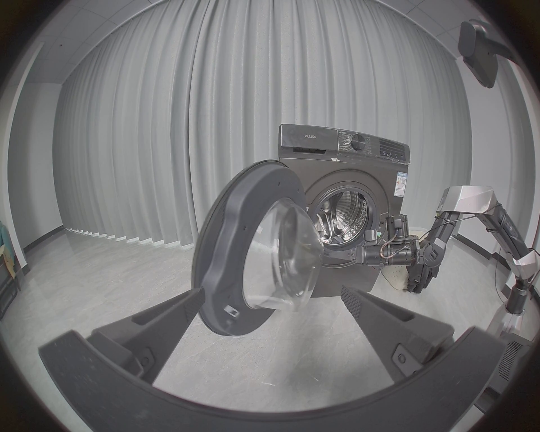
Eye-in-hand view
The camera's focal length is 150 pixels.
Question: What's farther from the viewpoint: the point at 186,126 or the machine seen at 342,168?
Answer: point at 186,126

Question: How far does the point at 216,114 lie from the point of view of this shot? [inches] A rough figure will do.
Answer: 34

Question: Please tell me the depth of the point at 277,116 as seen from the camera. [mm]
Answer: 910

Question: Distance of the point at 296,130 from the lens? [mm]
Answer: 475

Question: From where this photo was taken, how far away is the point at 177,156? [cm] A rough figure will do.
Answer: 96

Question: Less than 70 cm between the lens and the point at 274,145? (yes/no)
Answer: no

